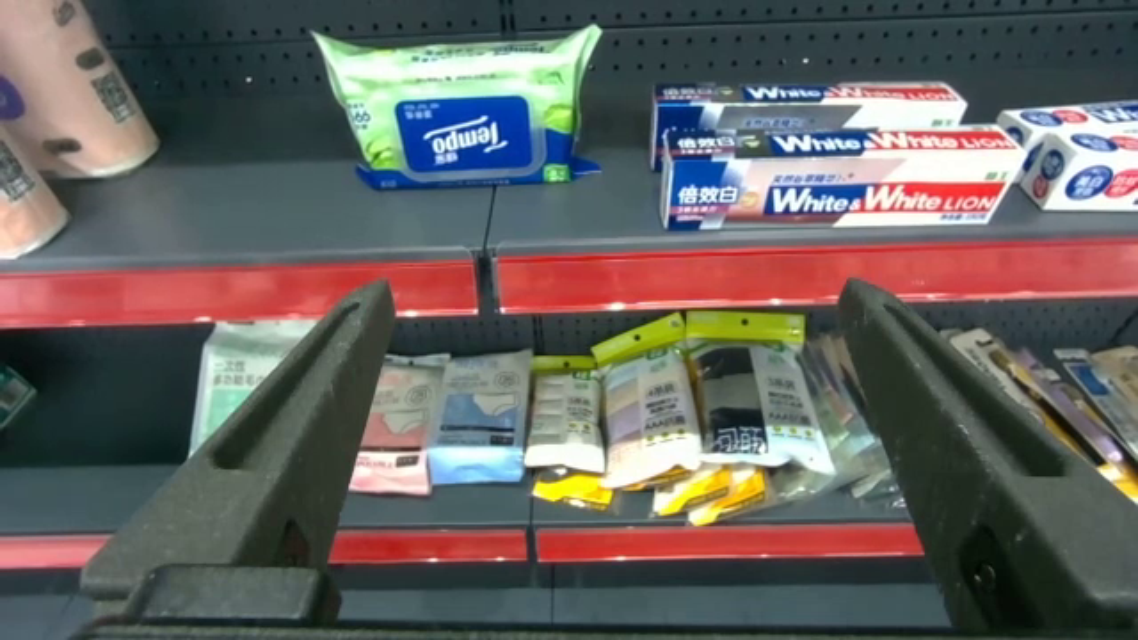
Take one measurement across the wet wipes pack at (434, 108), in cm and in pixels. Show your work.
Physical size ≈ 16.4 cm
Edge pixels: (346, 111), (579, 104)
Size in pixels = sqrt((579 - 346)^2 + (111 - 104)^2) = 233 px
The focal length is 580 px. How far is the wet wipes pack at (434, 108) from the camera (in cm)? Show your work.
Distance from the camera = focal length * physical size / size in pixels = 580 * 16.4 / 233 = 40.8 cm
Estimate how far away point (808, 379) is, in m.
0.733
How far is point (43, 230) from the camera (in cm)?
41.9
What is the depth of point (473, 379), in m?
0.789
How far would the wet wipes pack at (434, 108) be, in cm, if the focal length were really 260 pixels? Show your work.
Distance from the camera = focal length * physical size / size in pixels = 260 * 16.4 / 233 = 18.3 cm
